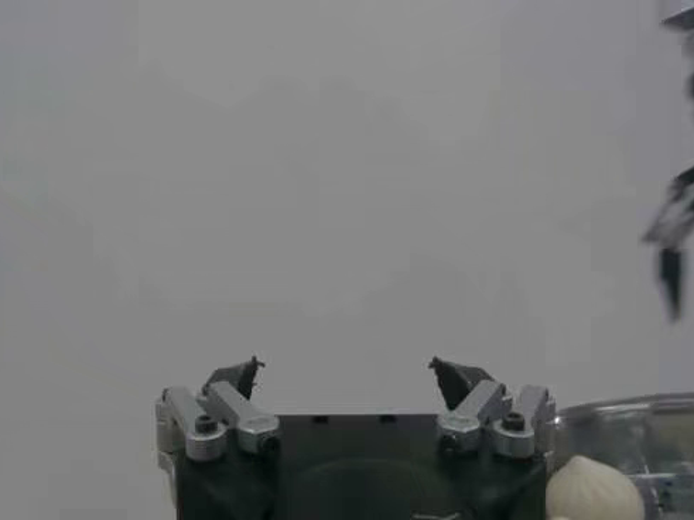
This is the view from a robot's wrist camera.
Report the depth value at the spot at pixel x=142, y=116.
21.7 inches.
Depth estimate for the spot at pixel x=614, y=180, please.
26.7 inches.
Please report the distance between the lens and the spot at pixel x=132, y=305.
21.4 inches.
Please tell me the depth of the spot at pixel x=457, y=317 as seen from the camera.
24.6 inches.
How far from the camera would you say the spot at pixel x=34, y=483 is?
20.6 inches.
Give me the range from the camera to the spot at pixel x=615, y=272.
26.5 inches.
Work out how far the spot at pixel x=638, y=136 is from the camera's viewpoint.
27.2 inches.
